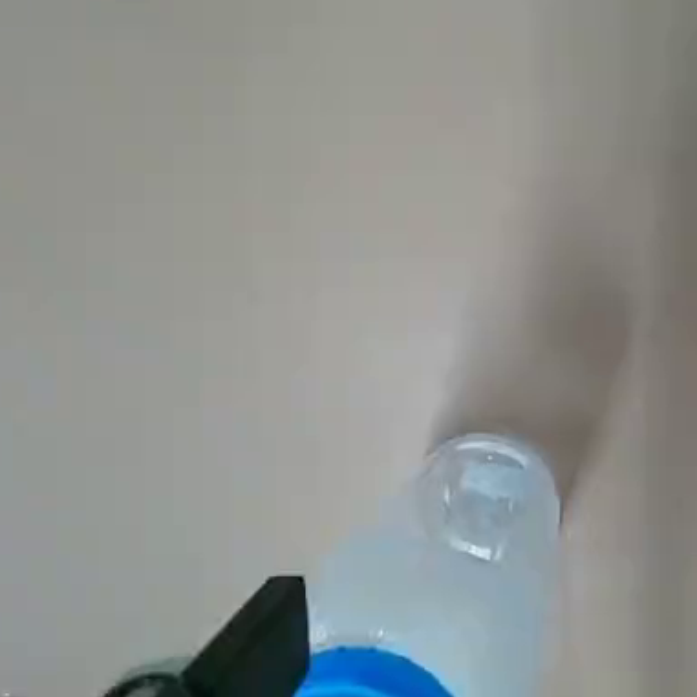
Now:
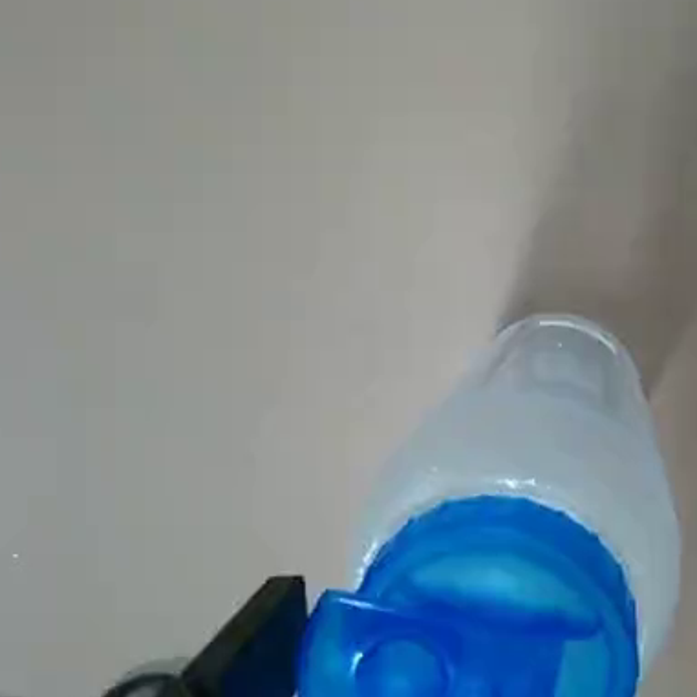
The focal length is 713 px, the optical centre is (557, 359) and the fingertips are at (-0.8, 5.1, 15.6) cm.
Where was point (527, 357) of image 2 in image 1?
[451, 474]
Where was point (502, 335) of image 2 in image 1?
[430, 456]
